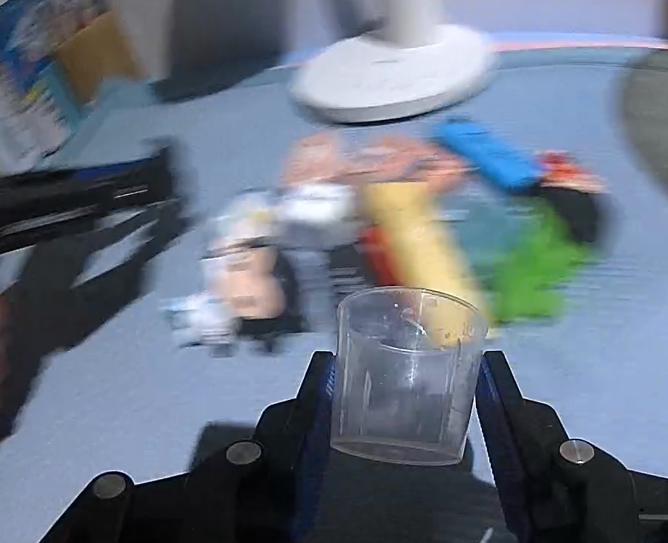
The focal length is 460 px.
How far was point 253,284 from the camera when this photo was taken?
0.603ft

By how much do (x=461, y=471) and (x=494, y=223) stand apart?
0.10m

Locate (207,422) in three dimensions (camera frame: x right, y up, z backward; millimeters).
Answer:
(-56, -65, -189)

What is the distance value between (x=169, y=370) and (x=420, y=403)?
0.15 metres

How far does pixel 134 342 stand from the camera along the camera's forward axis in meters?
0.23

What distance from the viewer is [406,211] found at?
0.617 ft

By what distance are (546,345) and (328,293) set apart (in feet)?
0.33

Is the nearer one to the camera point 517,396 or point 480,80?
point 517,396

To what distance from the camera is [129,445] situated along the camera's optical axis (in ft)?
0.63

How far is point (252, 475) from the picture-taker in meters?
0.08

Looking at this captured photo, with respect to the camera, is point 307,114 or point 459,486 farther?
point 307,114

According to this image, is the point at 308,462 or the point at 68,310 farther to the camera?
the point at 68,310

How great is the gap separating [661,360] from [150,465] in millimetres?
217

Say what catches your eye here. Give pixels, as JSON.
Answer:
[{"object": "clear plastic cup", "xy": [406, 375]}]

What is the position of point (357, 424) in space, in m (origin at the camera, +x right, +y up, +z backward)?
(0.005, -0.036, -0.106)

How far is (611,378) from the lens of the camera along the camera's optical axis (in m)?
0.15

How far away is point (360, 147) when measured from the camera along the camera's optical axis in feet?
0.92

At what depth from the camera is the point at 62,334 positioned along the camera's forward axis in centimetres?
25.7
